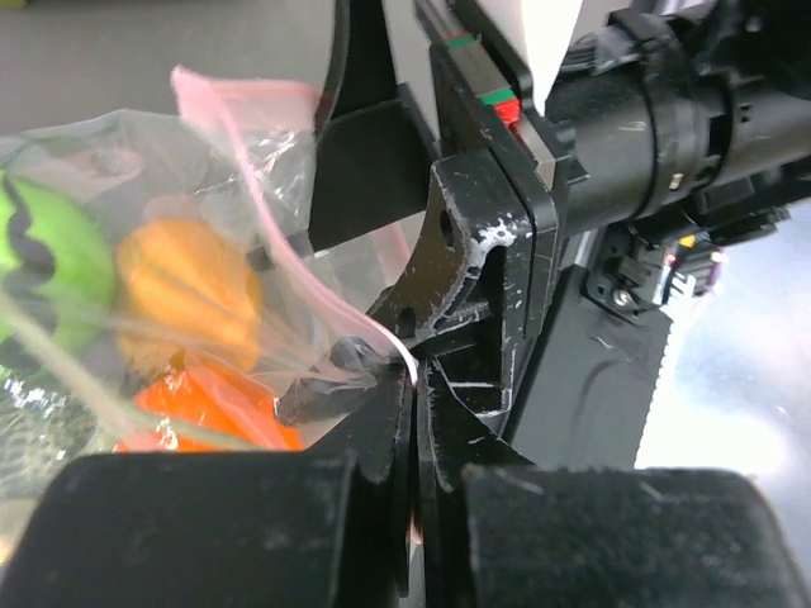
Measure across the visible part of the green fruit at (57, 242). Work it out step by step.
Physical span ≈ 5.2 cm
Edges: (9, 293), (85, 215)
Apparent span = √((85 − 9)² + (293 − 215)²) = 109 px
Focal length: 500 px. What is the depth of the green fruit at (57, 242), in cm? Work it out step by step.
Distance = focal length × physical span ÷ apparent span = 500 × 5.2 ÷ 109 = 23.9 cm
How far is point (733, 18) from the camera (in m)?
0.126
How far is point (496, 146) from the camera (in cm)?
9.7
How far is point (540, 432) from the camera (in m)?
0.379
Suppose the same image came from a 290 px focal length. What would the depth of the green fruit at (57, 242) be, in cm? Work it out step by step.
Distance = focal length × physical span ÷ apparent span = 290 × 5.2 ÷ 109 = 13.8 cm
